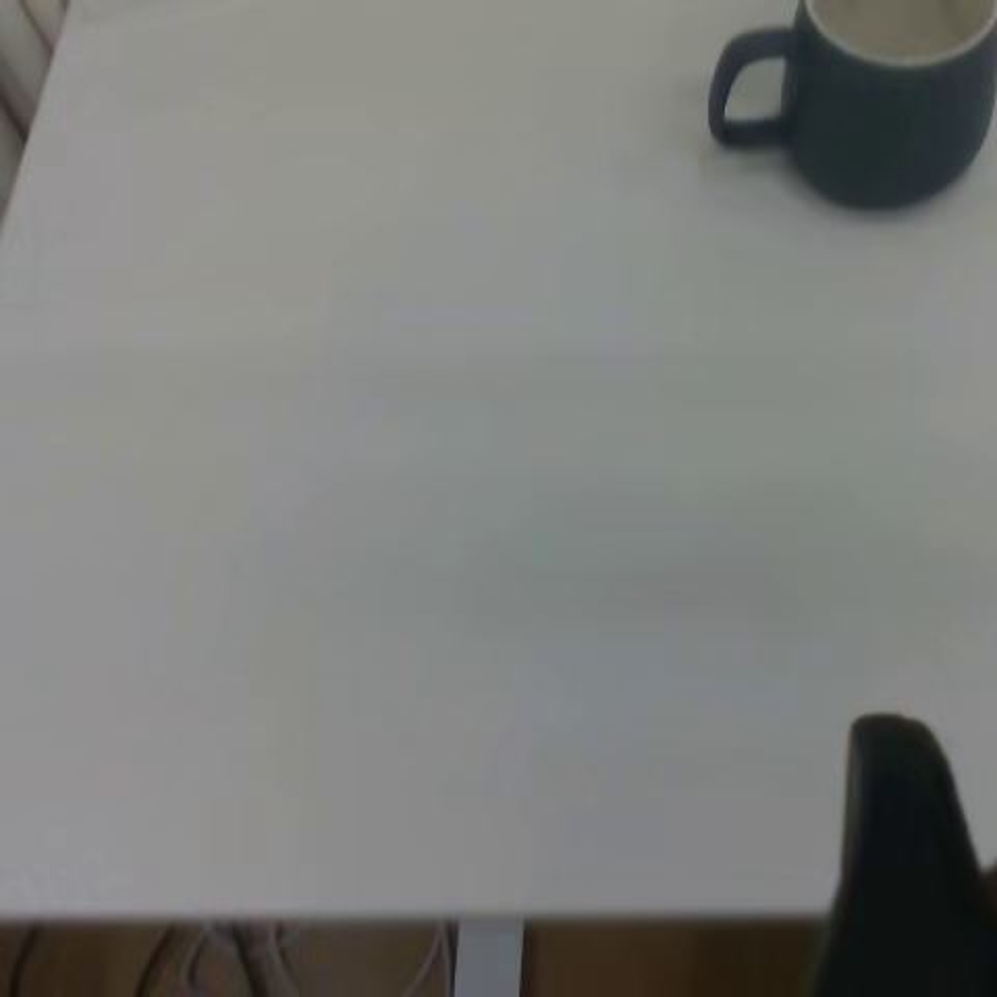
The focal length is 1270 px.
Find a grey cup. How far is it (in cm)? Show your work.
Position in the image: (881, 84)
Opposite edges: (709, 104), (993, 104)
Span in the image = 993 - 709 = 284 px
Actual span ≈ 12.4 cm
Depth = focal length × actual span / span in the image = 1270 × 12.4 / 284 = 55.5 cm
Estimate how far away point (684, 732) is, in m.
0.48
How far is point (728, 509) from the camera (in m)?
0.52
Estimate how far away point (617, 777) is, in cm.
47.7
